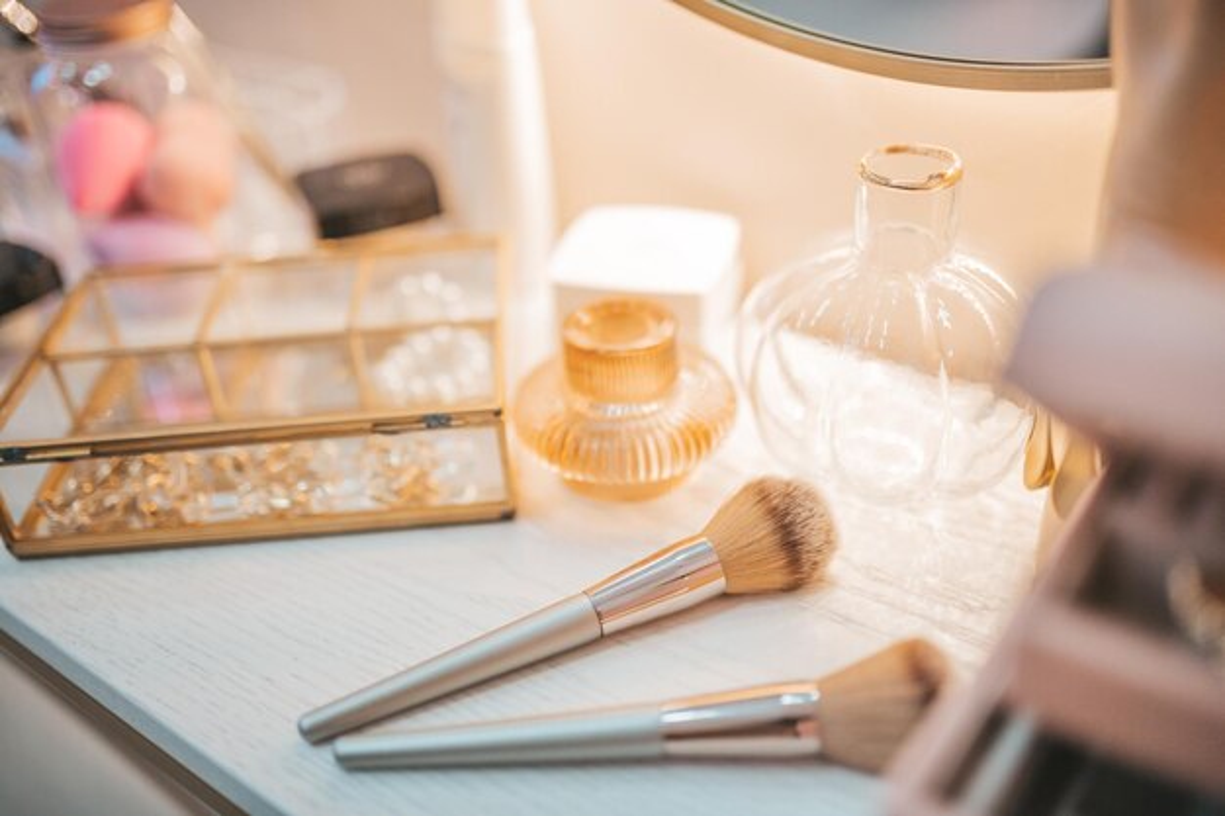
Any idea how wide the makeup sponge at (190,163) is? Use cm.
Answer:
3.6 centimetres
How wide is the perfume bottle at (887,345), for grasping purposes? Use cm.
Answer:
11.6 centimetres
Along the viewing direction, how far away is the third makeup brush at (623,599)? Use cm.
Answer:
56.2 centimetres
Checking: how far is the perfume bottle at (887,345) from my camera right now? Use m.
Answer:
0.601 metres
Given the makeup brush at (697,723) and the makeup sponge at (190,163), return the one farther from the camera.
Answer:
the makeup sponge
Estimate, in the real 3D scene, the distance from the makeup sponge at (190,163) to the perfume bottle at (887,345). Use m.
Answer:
0.308 metres
